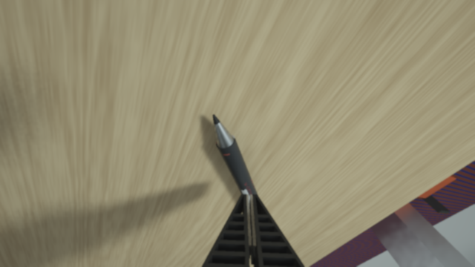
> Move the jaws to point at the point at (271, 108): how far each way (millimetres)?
right: 13; up: 58
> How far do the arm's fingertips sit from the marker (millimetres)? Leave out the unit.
32
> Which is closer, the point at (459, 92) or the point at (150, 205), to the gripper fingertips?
point at (150, 205)
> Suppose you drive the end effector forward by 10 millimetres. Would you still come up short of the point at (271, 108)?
yes
